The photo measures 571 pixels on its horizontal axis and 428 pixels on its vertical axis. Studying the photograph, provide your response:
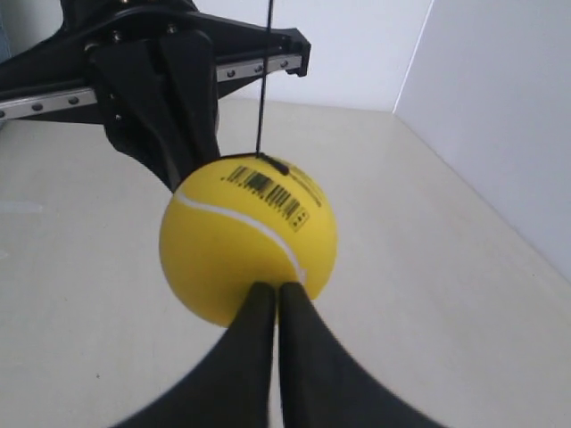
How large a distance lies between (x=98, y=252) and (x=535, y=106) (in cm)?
56.9

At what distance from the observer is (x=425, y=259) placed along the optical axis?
516mm

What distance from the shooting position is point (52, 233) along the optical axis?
0.440 m

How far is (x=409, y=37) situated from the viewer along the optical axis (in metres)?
0.873

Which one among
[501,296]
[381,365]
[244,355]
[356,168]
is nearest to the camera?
[244,355]

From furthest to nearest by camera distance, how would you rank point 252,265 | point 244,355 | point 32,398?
point 32,398 → point 252,265 → point 244,355

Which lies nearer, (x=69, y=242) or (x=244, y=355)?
(x=244, y=355)

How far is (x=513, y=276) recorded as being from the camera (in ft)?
1.699

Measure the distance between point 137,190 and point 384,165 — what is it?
1.291 ft

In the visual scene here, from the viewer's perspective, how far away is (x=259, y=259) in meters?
0.117

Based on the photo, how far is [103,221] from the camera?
0.470 metres

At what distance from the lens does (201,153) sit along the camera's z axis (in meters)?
0.171

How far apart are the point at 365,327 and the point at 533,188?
343 millimetres

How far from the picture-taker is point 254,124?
777 mm

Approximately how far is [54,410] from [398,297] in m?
0.312

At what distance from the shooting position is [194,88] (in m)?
0.175

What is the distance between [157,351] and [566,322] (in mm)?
412

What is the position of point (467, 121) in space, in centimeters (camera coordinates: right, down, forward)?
(30.0, -12.1, 72.4)

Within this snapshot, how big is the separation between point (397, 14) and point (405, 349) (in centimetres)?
67.1

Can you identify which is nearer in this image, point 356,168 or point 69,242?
point 69,242

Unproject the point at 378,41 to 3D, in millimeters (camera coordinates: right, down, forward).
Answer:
(185, -302, 867)

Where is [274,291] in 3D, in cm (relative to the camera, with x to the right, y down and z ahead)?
(-0.2, 2.4, 11.1)

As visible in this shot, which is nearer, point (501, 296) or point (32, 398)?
point (32, 398)
